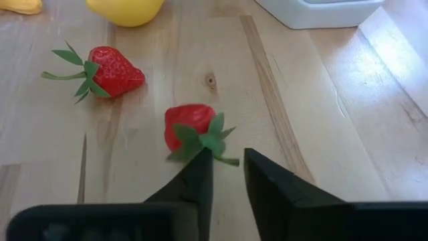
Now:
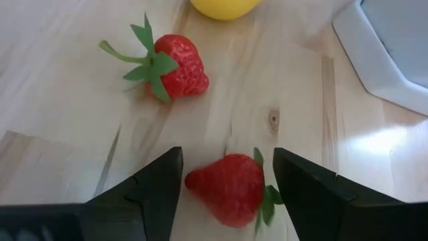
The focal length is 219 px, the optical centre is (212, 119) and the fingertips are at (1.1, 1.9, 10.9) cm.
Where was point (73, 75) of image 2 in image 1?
[38, 108]
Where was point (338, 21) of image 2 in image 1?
out of view
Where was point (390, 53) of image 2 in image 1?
out of view
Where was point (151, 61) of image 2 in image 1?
[85, 72]
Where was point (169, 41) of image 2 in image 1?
[92, 52]
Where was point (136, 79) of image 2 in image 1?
[83, 92]
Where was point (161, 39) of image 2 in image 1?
[89, 54]
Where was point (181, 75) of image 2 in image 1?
[109, 73]
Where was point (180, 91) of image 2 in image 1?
[116, 86]
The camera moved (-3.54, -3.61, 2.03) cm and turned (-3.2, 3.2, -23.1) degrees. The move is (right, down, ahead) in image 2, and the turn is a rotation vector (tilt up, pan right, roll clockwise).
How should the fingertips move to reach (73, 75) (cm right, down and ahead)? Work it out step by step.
Match in image 1: (38, 108)
Lens distortion: small
With the camera's turn undone = (38, 108) rotated by (3.2, -3.2, 23.1) degrees = (37, 21)
Shift in y = 21 - 75 = -54 px
Pixels from centre = 21 - 119 = -98 px
Depth = (focal length × move down - pixels from centre × move ahead) / shift = (219 × (-3.61) - (-98) × 2.03) / (-54) = (-790.59 - (-198.94)) / (-54) = -591.65 / (-54) = 11.0 cm
Right of the camera = (x - centre x) × depth / focal length = (73 - 212) × 11.0 / 219 = -7.0 cm
Down from the camera = (y - centre y) × depth / focal length = (75 - 119) × 11.0 / 219 = -2.2 cm
From the fingertips = (right, down, depth) - fingertips = (-7.0, -2.2, 11.0) - (1.1, 1.9, 10.9) = (-8.1, -4.1, 0.1) cm
If I closed now, would that point be between the fingertips? no
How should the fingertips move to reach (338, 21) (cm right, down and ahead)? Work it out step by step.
Match in image 1: out of view, so can't triangulate
Depth ≈ 17.9 cm
Right of the camera ≈ 10.4 cm
Down from the camera ≈ -8.2 cm
From the fingertips = (right, down, depth) - fingertips = (10.4, -8.2, 17.9) - (1.1, 1.9, 10.9) = (9.3, -10.1, 7.0) cm
If I closed now, would that point be between the fingertips? no
